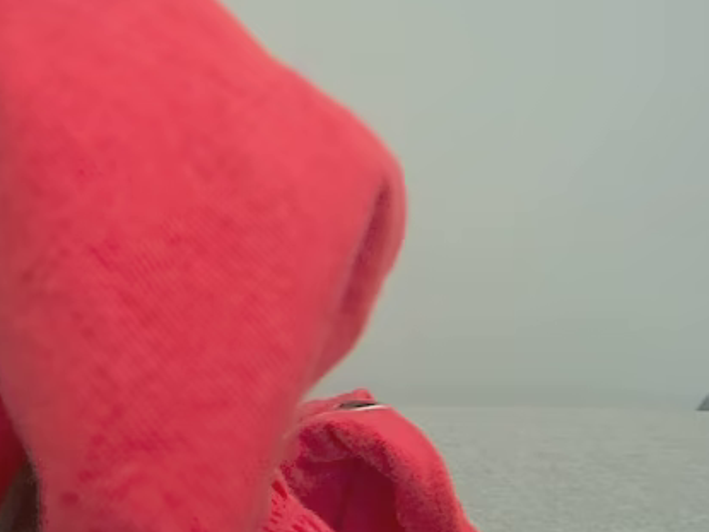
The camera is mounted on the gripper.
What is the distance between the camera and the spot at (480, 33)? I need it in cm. About 84.1 centimetres from the camera.
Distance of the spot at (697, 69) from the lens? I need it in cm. Depth: 99.7 centimetres.
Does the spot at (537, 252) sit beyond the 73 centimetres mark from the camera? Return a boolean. True
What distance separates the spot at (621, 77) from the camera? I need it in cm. About 95.0 centimetres.
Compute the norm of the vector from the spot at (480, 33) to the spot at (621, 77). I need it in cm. Roughly 18.0 centimetres in a straight line.
